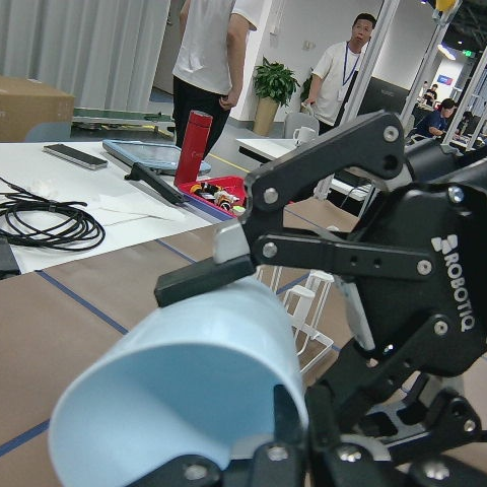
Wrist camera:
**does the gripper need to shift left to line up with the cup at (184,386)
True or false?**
true

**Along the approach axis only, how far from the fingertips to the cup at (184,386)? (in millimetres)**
Approx. 33 mm.

